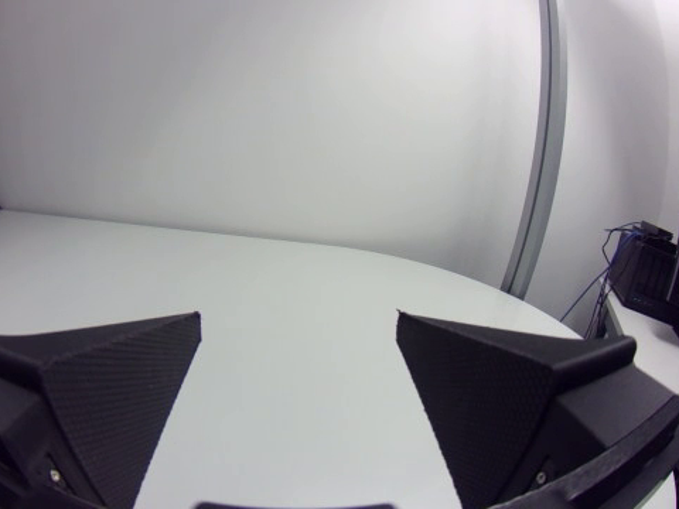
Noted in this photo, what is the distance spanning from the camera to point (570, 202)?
0.895 meters

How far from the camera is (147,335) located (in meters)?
0.071

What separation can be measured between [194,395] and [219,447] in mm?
70

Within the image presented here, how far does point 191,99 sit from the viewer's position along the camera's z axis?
0.648 meters

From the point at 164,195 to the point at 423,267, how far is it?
2.182 feet

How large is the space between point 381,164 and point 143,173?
60.6 cm

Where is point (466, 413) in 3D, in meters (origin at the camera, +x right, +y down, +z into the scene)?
(0.034, 0.041, 0.073)

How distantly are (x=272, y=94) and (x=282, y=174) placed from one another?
19.8cm

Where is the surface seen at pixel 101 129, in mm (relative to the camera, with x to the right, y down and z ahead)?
(-615, -325, 625)

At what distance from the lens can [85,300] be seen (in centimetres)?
36.3

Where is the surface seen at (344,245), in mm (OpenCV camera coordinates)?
(13, -24, 839)

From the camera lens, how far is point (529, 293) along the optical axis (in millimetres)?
988

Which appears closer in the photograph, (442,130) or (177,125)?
(177,125)

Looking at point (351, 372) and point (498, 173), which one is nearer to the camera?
point (351, 372)

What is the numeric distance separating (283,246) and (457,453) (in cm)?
68.9

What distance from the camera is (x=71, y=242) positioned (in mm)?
528

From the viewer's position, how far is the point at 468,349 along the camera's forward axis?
7.4cm

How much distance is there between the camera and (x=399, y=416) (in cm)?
30.1

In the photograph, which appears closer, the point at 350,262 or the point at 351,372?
the point at 351,372

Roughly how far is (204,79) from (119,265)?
470mm

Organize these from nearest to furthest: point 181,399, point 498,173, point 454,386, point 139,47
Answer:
point 454,386, point 181,399, point 139,47, point 498,173

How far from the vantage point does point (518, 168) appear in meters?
0.832

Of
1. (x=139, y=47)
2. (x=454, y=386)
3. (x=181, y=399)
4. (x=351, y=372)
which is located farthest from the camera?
(x=139, y=47)
